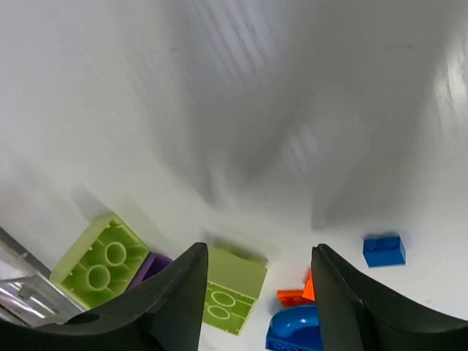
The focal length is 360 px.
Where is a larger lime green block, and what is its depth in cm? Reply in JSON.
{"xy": [101, 261], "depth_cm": 18.6}
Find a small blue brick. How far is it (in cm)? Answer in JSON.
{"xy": [383, 250], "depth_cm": 14.8}
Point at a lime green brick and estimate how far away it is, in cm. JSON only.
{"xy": [232, 290], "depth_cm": 17.1}
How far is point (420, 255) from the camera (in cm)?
15.2
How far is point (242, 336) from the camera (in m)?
0.25
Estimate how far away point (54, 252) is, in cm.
24.4
